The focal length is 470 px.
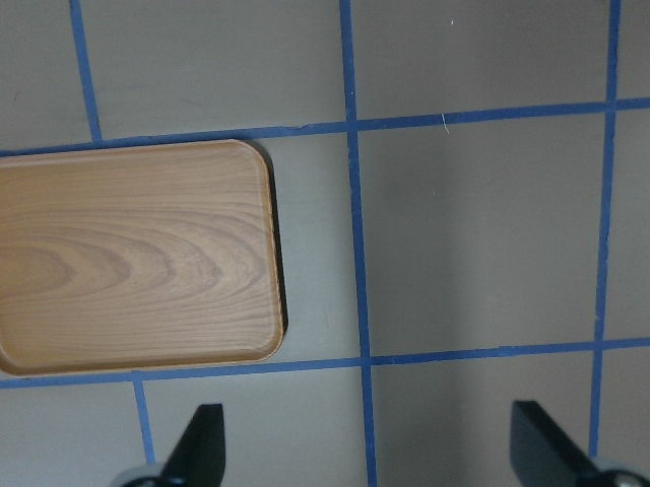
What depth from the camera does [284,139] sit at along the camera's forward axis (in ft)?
1.463

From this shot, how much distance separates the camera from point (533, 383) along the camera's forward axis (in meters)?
0.497

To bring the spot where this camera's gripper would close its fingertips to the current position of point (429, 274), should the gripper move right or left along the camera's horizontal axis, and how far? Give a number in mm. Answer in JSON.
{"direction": "right", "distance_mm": 88}

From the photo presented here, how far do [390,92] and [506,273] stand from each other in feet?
0.696

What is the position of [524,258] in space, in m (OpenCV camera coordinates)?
(0.194, 0.016, 0.468)

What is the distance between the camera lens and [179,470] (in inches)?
4.38

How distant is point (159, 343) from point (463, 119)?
37.8cm

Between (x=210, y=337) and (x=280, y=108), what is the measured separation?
0.242 metres

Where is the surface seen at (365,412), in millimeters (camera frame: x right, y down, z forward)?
(38, 183, 506)

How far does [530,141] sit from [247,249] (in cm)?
29.1

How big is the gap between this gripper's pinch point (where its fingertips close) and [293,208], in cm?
31.7

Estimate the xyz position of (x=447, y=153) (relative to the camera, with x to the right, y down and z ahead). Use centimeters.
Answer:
(11.2, -8.5, 44.8)

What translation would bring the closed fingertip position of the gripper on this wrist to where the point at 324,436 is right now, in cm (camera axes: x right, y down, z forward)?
(-1.7, 15.4, 35.2)

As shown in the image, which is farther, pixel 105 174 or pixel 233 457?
pixel 233 457

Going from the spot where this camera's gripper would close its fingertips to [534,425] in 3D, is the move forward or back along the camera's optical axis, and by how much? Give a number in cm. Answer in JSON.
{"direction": "back", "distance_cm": 3.1}

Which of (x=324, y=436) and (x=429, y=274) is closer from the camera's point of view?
(x=429, y=274)

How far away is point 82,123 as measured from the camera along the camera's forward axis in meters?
0.444

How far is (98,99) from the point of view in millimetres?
440

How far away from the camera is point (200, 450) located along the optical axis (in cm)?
12.1

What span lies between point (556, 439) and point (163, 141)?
0.419m

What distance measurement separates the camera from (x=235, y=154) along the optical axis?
0.447m

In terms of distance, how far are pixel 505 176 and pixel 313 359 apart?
26.7 centimetres

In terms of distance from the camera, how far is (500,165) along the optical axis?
1.475ft

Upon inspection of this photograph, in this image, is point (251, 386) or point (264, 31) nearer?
point (264, 31)

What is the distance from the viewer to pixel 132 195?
0.457 metres
